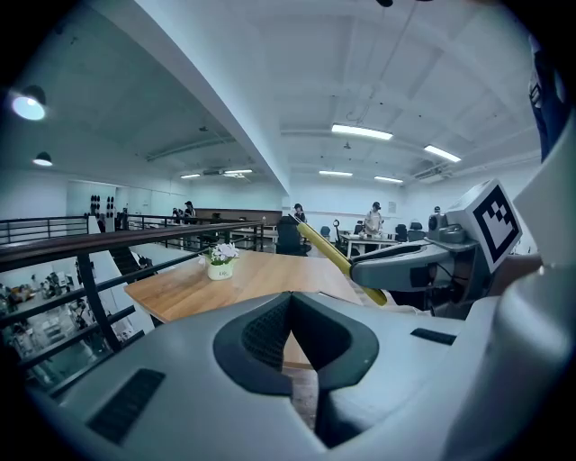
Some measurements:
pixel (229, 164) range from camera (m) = 5.18
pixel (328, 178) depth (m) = 5.59
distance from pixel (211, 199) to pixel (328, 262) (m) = 6.37
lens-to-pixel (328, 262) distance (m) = 1.11
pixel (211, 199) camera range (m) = 5.80
